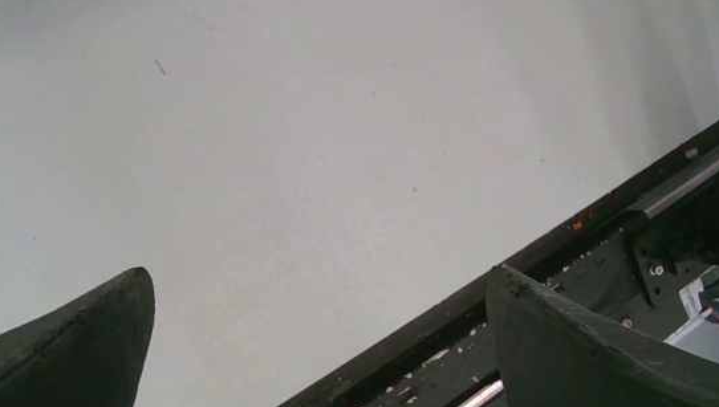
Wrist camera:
1. Can you see whether the spot at (80, 204) or the spot at (449, 207) is farther from the camera? Answer in a sentence.
It would be the spot at (449, 207).
2. What is the depth value of the spot at (479, 47)? Answer in a sentence.
Its depth is about 0.44 m.
3. Determine whether the spot at (220, 336) is positioned farther from the camera than the spot at (588, 218).
no
